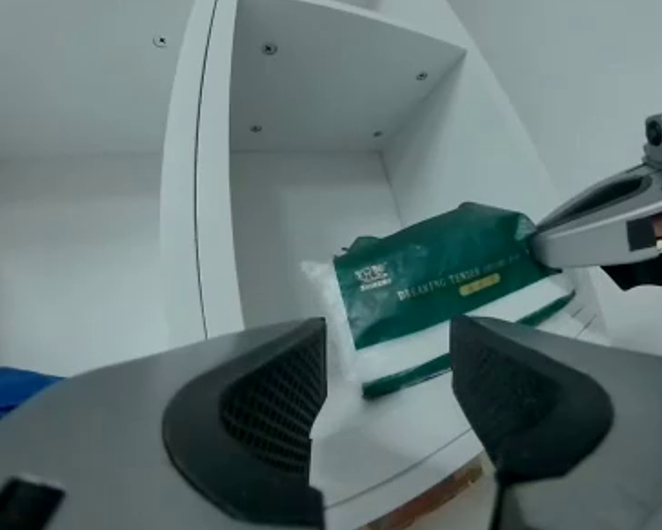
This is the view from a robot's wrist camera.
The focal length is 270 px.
pack visible	1
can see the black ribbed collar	0
